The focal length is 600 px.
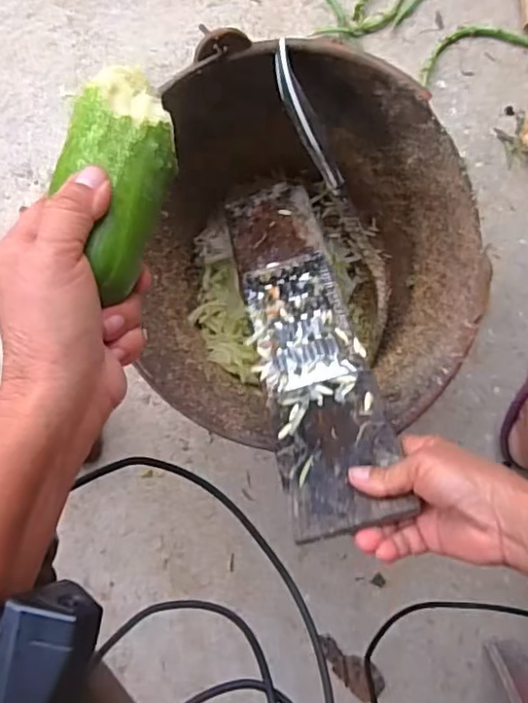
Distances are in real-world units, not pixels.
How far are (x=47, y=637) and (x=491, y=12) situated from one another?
2.531ft

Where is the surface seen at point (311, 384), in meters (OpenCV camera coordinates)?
(0.036, 0.025, 0.460)

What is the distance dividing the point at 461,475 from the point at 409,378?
6.76 inches

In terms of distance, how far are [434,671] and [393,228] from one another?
50.0 centimetres

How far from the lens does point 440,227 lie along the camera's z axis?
1.763 ft

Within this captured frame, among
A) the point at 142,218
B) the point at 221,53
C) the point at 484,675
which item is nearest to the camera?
the point at 142,218

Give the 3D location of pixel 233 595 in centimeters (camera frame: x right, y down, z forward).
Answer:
(-3.5, 27.8, 70.2)

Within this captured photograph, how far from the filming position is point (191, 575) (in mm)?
709

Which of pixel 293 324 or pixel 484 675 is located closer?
pixel 293 324

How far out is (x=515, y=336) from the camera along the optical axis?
702mm

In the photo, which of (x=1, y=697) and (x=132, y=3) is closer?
(x=1, y=697)

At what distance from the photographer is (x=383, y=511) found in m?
0.39

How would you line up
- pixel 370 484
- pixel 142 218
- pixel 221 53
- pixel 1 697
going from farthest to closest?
1. pixel 221 53
2. pixel 370 484
3. pixel 142 218
4. pixel 1 697

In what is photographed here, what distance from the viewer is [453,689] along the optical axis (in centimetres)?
69.6

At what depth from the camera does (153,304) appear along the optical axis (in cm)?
57.0

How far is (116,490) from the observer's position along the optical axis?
71.7 centimetres

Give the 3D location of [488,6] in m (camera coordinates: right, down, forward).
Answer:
(0.264, -0.407, 0.692)

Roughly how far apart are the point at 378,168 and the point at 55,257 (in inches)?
16.93

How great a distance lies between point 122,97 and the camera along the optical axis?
33.0 centimetres

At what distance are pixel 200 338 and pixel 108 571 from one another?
0.30m

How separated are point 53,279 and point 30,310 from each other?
1.6cm

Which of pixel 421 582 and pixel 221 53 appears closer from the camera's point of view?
pixel 221 53

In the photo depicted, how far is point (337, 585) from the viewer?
2.310 ft
